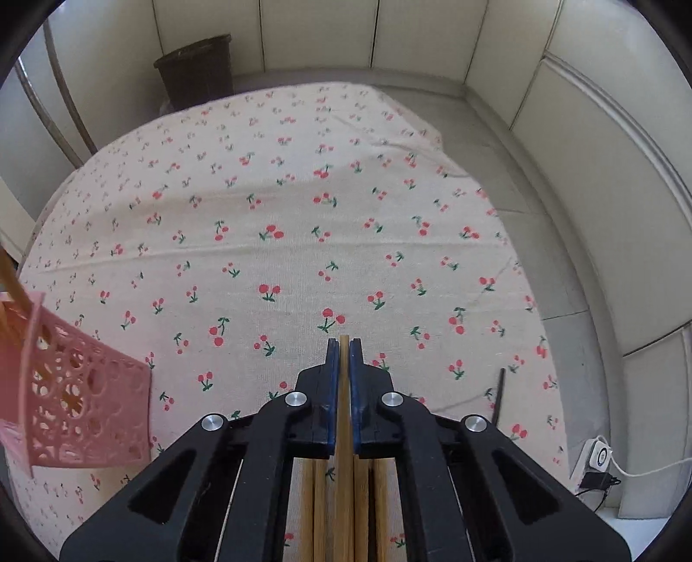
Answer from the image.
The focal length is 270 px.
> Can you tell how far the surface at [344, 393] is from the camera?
The surface at [344, 393] sits about 12.0 cm away.
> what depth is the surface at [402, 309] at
I'd estimate 16.1 cm.
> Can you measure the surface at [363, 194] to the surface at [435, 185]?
Looks like 7.1 cm.
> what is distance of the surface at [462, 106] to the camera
84.8 cm, roughly.
